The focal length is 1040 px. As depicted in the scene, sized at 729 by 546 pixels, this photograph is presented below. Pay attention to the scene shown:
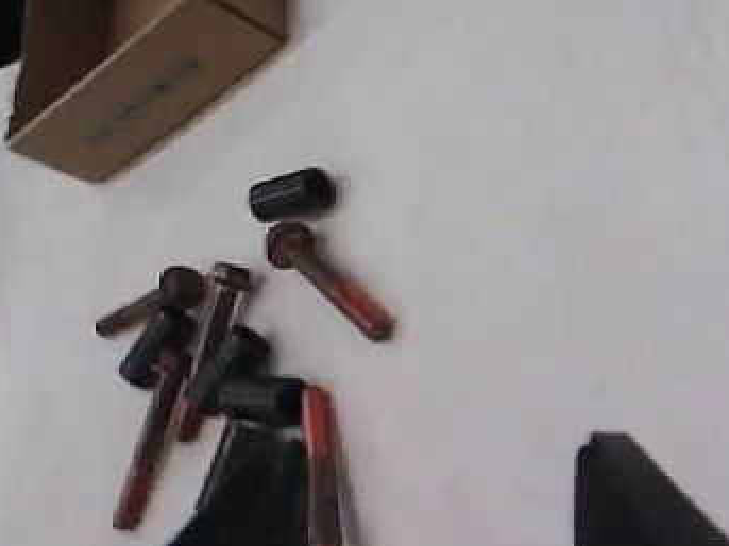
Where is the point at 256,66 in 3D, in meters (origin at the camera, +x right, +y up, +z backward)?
(-0.051, 0.097, -0.487)

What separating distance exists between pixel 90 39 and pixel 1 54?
0.208 meters

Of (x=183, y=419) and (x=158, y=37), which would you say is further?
(x=158, y=37)

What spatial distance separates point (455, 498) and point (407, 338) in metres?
0.060

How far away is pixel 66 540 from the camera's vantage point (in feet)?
1.507

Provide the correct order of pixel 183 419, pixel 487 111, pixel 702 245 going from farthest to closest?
pixel 183 419 > pixel 487 111 > pixel 702 245

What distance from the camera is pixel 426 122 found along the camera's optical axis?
0.389 meters

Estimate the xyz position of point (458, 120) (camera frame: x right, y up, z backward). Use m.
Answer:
(0.034, 0.056, -0.377)

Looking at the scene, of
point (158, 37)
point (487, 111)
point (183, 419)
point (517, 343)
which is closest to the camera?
point (517, 343)

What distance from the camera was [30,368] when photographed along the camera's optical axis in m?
0.535

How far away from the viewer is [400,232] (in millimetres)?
379

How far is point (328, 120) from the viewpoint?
0.433 m

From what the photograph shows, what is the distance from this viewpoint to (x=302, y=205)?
409mm

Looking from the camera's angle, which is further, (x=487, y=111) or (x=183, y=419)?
(x=183, y=419)

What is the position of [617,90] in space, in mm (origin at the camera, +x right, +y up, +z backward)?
(81, 59, -328)

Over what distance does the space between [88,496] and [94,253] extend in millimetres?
127

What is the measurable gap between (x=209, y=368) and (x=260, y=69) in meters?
0.153

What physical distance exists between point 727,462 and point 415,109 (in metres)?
0.186

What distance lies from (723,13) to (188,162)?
0.273 m

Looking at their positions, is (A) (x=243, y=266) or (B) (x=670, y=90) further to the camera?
(A) (x=243, y=266)

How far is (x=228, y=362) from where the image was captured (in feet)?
1.317

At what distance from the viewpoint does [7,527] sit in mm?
497

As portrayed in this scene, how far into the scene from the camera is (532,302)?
32.5 centimetres
